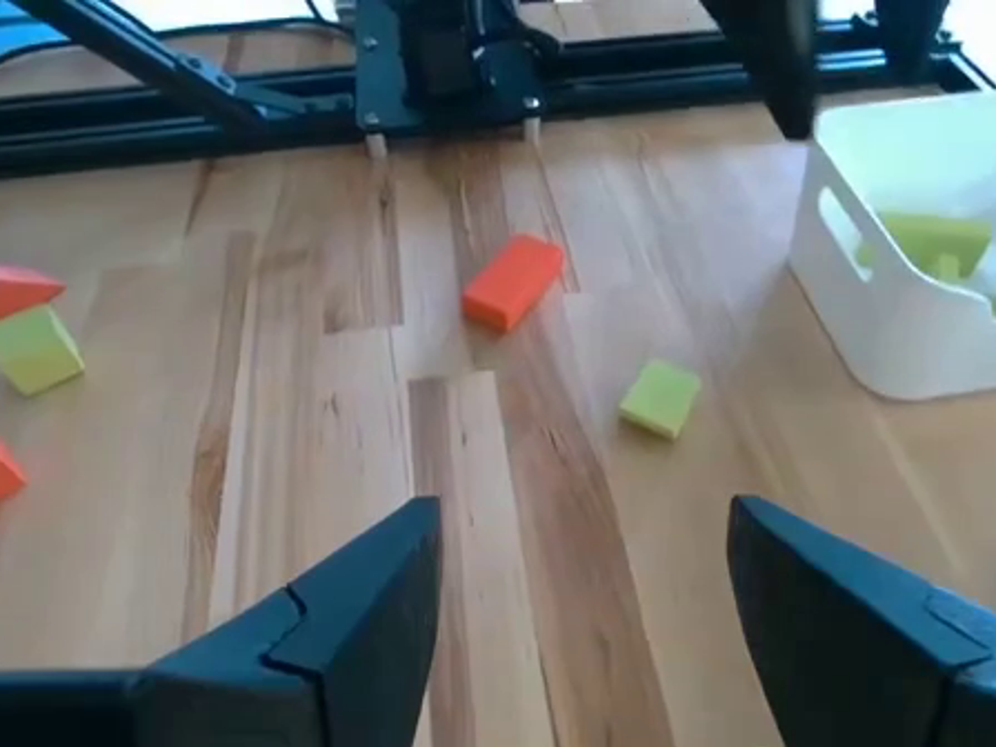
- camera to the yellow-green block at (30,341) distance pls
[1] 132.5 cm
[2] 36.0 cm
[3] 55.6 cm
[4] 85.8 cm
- [2] 36.0 cm
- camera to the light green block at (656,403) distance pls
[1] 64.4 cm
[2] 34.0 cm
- [2] 34.0 cm
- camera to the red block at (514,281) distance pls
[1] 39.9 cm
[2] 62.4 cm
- [1] 39.9 cm
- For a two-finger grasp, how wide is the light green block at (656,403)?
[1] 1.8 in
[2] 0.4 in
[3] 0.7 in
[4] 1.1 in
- [4] 1.1 in
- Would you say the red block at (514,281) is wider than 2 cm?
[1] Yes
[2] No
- [1] Yes
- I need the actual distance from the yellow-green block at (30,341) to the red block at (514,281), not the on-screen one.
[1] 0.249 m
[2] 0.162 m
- [1] 0.249 m
